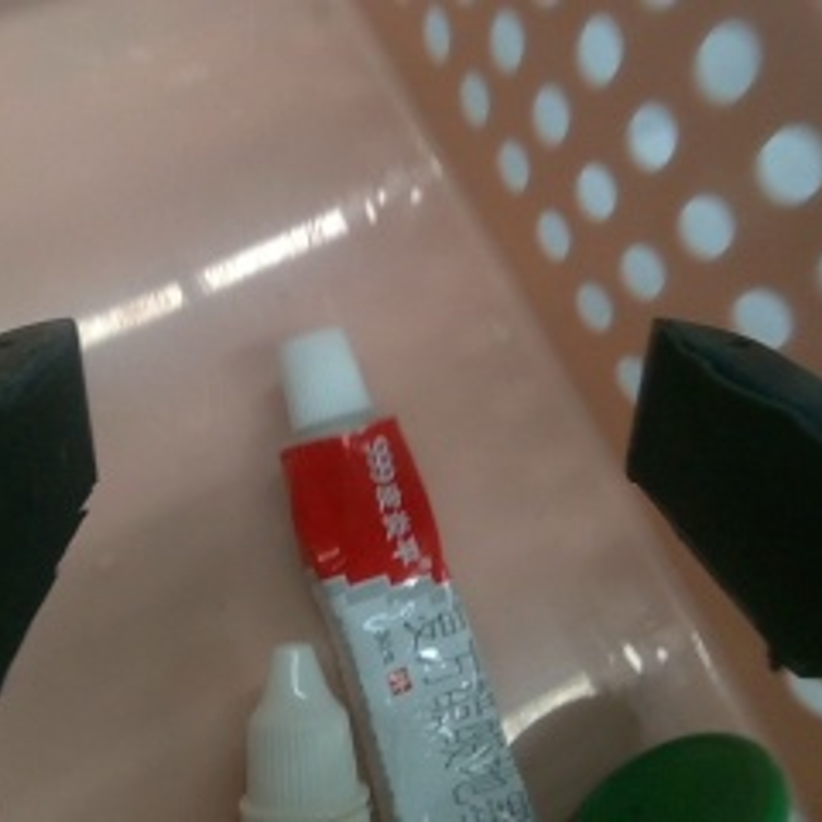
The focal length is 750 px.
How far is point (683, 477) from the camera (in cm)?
9.1
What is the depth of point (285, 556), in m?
0.139
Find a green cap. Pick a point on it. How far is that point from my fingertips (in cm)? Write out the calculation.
Where the fingertips would meet: pixel (359, 379), depth ~ 10.8 cm
Green cap: pixel (707, 779), depth ~ 11.4 cm
Ahead = object depth - fingertip depth = 11.4 - 10.8 = 0.6 cm
Right of the fingertips ~ 5.4 cm
Down from the fingertips ~ 6.1 cm
Distance = sqrt(ahead**2 + right**2 + down**2) = sqrt(0.6**2 + 5.4**2 + 6.1**2) = 8.2 cm
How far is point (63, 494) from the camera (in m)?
0.092
